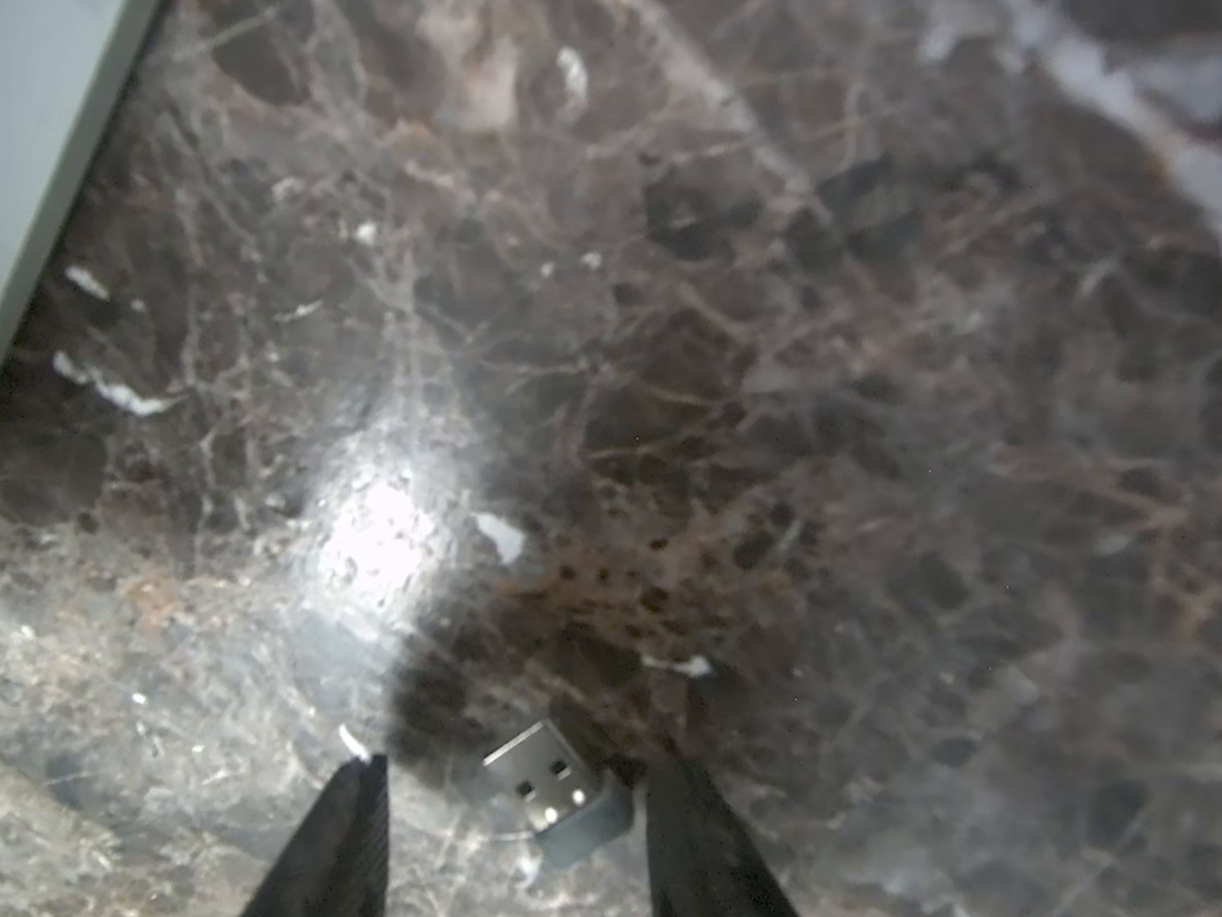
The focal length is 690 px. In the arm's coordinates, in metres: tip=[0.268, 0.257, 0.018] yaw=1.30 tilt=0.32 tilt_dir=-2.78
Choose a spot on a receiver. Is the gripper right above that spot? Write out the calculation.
Receiver: pixel (546, 788)
Spot straight below the gripper: (520, 758)
Offset right in the picture ≈ 0.004 m
Offset up in the picture ≈ -0.004 m
Picture right, in the arm's axes = (cos(yaw), sin(yaw)) = (cos(1.30), sin(1.30)) = (0.267, 0.964)
Picture up, in the arm's axes = (-sin(yaw), cos(yaw)) = (-0.964, 0.267)
Move = offset right · picture right + offset up · picture up = 0.004 · (0.267, 0.964) + (-0.004) · (-0.964, 0.267) = (0.005, 0.003) m
New position = tip + move = (0.268, 0.257) + (0.005, 0.003) = (0.273, 0.260) m
Length of the move = √(0.005² + 0.003²) = 0.006 m
Lined up (within 0.02 m)? 0.006 < 0.02, so yes
